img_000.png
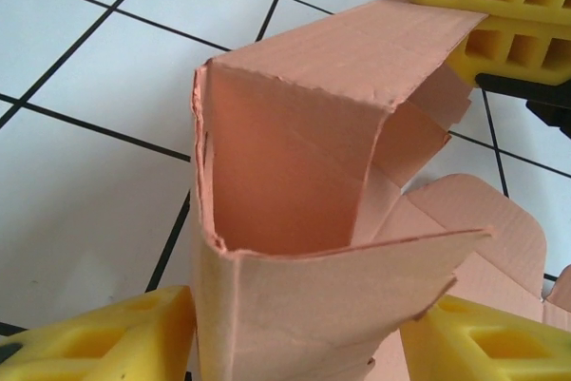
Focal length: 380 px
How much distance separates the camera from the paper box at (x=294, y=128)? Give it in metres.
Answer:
0.065 m
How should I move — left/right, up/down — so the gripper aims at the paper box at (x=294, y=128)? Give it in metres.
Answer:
left: 0.001 m, up: 0.050 m
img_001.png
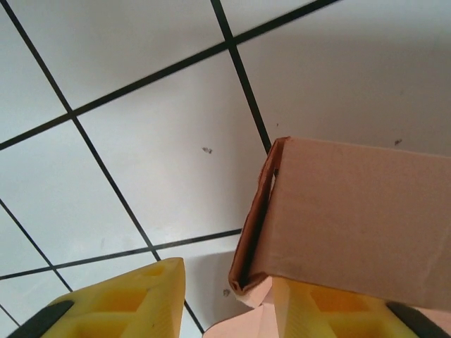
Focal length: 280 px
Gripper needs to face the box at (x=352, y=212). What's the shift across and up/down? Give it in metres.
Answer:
right: 0.030 m, up: 0.033 m
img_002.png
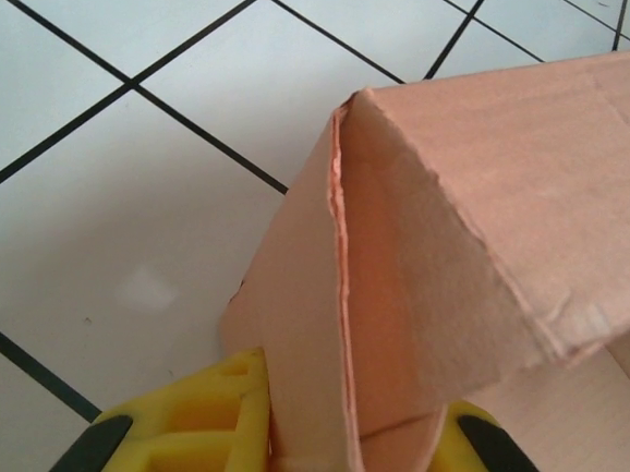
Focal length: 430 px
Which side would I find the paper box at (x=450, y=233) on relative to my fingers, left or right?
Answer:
right
